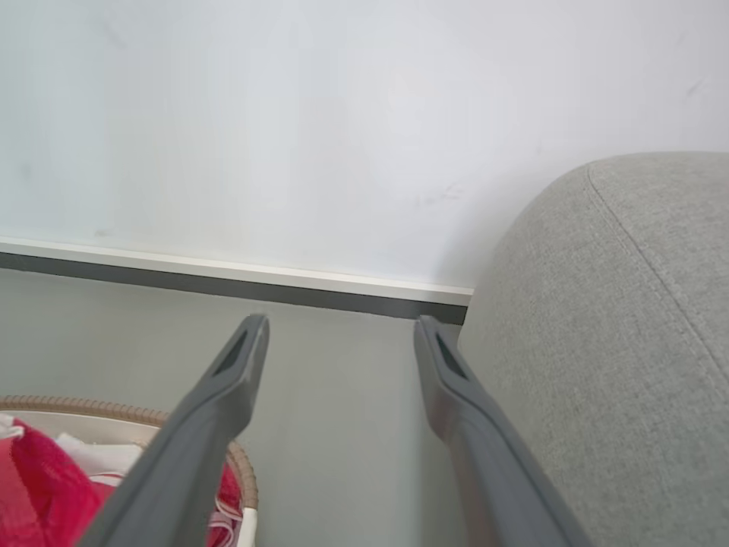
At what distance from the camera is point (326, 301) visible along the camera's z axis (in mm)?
603

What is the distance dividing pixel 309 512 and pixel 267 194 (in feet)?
1.28

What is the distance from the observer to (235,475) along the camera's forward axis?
0.845ft

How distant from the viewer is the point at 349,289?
0.57 metres

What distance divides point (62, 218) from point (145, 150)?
221mm

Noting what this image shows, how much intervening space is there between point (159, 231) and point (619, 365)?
0.59 meters

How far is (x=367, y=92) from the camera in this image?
40.5 centimetres

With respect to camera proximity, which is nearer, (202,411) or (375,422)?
(202,411)

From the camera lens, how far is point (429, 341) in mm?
93

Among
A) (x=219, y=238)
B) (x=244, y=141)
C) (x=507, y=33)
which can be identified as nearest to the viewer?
(x=507, y=33)

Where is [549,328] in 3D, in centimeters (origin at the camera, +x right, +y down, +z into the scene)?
(11.1, 3.3, 22.4)

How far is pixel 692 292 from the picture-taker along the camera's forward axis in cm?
16.8

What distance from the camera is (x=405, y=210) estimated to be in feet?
1.61

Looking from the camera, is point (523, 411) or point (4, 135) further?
point (4, 135)

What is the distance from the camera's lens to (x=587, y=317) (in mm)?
200

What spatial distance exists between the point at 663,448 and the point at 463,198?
1.221 ft

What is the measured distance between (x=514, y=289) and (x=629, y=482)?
159mm

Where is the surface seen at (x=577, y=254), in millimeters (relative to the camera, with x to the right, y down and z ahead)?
(130, -11, 232)

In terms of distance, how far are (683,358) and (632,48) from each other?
0.34m

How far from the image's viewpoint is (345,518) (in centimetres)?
37.1

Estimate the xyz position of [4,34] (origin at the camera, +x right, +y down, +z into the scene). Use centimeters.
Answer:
(-40.8, -27.4, 38.9)

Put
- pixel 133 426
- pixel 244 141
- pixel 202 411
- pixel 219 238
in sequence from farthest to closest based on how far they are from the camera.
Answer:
pixel 219 238
pixel 244 141
pixel 133 426
pixel 202 411

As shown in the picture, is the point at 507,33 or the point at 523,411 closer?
the point at 523,411
